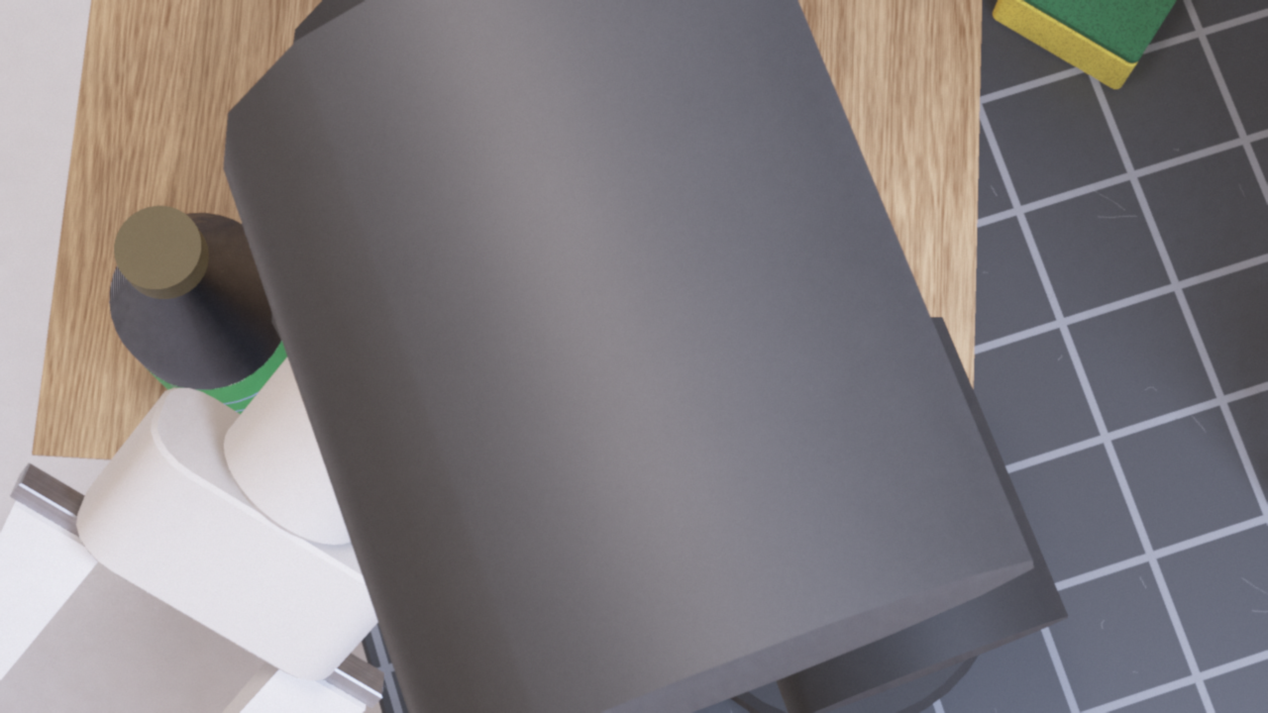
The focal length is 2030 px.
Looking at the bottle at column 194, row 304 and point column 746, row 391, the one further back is the bottle at column 194, row 304.
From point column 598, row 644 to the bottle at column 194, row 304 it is 0.462 m.
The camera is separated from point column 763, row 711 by 0.831 m.
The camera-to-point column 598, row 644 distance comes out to 0.288 m.
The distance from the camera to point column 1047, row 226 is 0.915 m.
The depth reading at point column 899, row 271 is 0.323 m.
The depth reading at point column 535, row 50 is 0.304 m.
